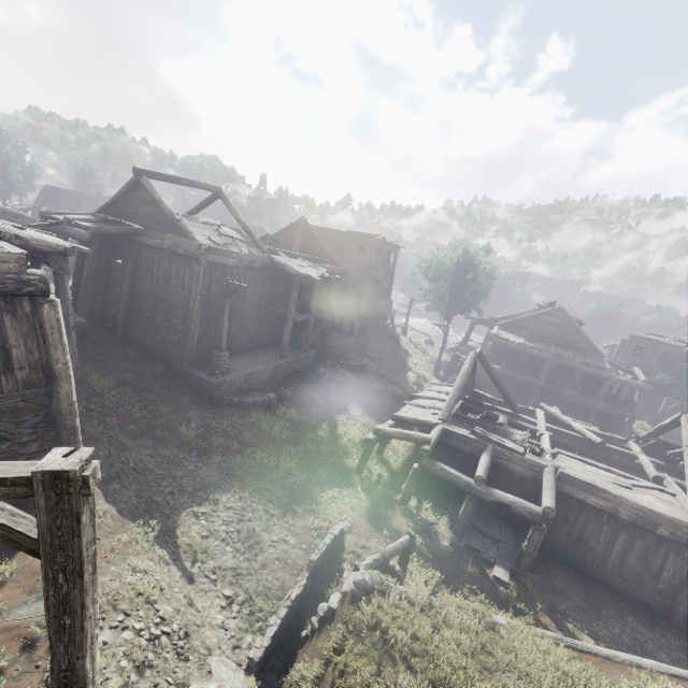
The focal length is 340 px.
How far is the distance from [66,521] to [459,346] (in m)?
30.5

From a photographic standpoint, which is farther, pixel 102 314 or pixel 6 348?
pixel 102 314

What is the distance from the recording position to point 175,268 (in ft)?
55.8

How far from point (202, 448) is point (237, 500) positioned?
2.81 meters

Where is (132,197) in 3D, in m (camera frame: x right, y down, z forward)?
(-11.03, -7.66, 17.97)

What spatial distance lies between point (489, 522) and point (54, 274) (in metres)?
18.6

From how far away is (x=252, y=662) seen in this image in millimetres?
6922

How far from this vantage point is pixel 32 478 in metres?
2.50

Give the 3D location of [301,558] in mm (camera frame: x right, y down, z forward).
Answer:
(-1309, 6609, 10602)

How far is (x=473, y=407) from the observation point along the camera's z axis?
1941 cm

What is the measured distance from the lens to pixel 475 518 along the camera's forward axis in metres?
14.5

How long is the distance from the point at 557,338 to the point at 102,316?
33.7 metres

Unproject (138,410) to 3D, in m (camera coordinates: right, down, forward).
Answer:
(-8.42, 2.70, 14.07)

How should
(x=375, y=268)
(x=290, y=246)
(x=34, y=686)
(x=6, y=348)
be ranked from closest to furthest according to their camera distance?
(x=34, y=686) → (x=6, y=348) → (x=290, y=246) → (x=375, y=268)

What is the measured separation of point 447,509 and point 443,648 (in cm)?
921

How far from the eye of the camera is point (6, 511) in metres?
2.69

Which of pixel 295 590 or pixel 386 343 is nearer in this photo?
pixel 295 590

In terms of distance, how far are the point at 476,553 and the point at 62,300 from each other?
17174 mm

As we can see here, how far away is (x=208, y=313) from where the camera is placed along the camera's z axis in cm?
1769

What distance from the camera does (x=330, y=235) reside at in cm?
3378

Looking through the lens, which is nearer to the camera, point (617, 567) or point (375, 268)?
point (617, 567)

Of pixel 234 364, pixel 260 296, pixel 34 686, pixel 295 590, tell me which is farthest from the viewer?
pixel 260 296

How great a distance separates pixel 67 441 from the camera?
26.8ft
